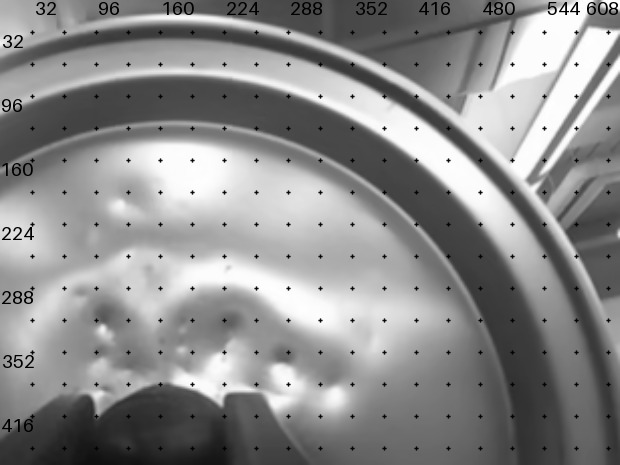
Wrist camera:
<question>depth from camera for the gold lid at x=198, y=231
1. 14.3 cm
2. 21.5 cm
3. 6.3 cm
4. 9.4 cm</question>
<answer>1</answer>
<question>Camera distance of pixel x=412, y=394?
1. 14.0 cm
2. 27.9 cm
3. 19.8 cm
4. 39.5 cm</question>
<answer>1</answer>
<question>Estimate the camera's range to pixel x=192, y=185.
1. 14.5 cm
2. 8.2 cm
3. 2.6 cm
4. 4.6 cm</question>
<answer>1</answer>
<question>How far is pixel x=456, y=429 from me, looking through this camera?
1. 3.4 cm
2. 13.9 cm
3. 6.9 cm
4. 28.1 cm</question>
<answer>2</answer>
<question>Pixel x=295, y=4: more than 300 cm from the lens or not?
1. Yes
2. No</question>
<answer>2</answer>
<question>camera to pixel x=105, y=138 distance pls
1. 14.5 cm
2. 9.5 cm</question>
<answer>1</answer>
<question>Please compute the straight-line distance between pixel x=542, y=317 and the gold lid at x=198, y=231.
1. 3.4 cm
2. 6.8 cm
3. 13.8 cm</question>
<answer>2</answer>
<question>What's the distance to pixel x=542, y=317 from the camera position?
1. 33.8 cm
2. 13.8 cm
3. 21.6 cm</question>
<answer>2</answer>
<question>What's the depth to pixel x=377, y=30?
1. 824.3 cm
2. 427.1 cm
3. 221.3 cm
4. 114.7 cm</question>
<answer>3</answer>
